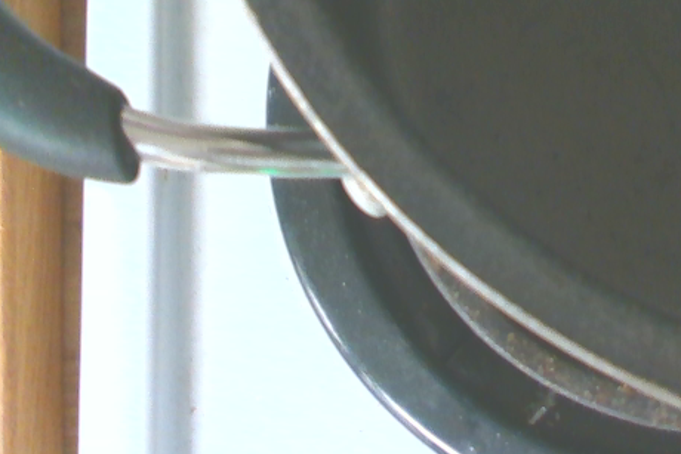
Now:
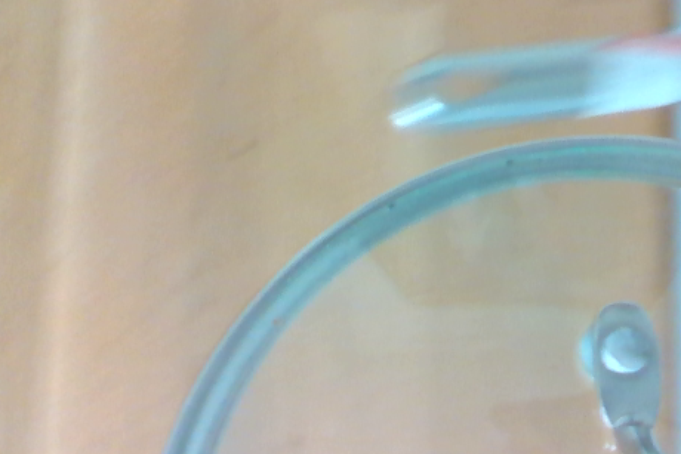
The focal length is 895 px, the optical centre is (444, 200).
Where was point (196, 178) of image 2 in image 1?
out of view
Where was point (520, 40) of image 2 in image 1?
out of view
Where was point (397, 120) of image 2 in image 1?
out of view
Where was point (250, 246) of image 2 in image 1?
out of view
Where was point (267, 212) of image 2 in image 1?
out of view
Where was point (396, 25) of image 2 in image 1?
out of view
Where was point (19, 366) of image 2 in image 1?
out of view
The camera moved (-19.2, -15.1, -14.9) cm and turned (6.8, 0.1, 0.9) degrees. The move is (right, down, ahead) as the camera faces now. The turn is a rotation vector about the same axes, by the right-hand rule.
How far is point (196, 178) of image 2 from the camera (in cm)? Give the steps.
In image 1: out of view, so can't triangulate
Depth by eye ≈ 38.2 cm
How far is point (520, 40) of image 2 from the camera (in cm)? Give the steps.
In image 1: out of view, so can't triangulate
Depth by eye ≈ 39.0 cm
